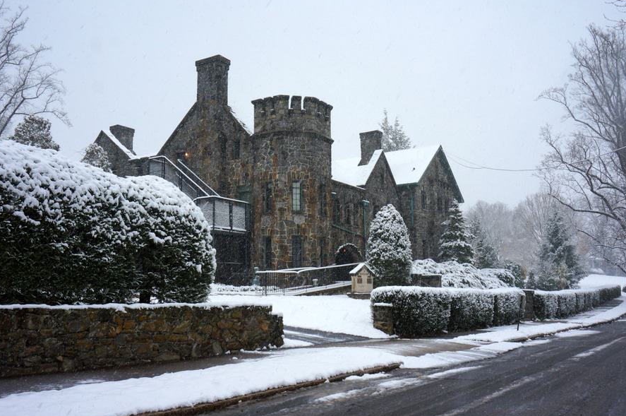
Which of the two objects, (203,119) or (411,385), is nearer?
(411,385)

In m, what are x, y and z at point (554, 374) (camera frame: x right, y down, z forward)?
(4.64, 3.20, 9.46)

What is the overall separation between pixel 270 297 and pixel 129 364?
1274 centimetres

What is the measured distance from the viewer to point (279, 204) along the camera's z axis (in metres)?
28.8

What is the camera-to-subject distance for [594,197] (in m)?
41.4

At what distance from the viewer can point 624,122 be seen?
120 ft

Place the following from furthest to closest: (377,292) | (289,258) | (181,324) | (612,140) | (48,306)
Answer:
(612,140)
(289,258)
(377,292)
(181,324)
(48,306)

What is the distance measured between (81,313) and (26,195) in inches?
87.6

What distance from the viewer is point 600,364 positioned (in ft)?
35.0

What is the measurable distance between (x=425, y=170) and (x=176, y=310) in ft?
109

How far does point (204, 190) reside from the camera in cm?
3163

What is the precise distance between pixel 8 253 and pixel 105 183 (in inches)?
86.1

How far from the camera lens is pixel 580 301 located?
99.5 ft

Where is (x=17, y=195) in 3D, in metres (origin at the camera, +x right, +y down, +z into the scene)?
(-4.89, -0.21, 8.17)

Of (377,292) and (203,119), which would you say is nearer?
(377,292)

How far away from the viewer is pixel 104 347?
8898mm

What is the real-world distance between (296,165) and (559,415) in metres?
23.4

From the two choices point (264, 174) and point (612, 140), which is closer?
point (264, 174)

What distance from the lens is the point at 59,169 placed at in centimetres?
901

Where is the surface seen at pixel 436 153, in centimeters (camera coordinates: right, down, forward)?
(1083, -477, 4313)

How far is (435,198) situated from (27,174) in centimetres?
3746

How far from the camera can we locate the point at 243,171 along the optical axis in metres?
30.8

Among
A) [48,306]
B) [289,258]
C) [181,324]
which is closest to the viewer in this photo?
[48,306]
